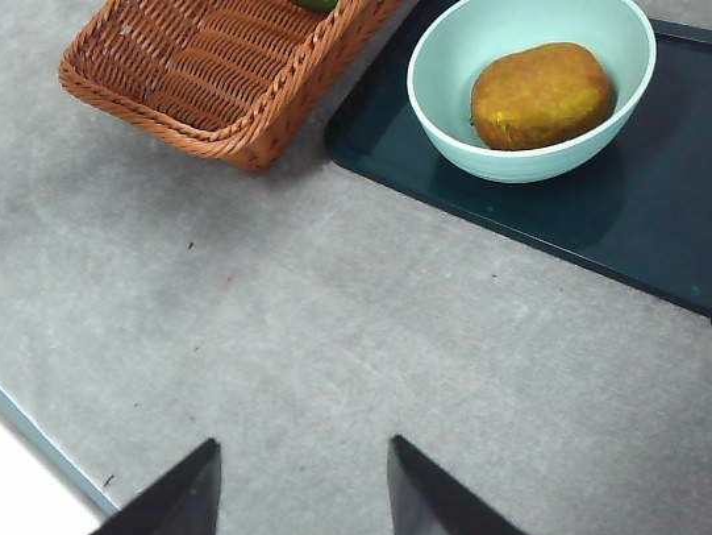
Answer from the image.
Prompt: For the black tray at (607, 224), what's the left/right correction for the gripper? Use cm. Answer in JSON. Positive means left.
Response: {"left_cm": -16}

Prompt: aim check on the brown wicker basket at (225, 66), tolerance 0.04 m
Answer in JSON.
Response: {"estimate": false}

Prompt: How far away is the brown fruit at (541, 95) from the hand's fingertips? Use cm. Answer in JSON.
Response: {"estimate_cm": 26}

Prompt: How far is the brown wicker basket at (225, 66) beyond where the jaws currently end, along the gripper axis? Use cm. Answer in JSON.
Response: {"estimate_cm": 39}

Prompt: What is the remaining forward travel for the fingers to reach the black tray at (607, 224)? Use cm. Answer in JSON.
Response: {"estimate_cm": 21}

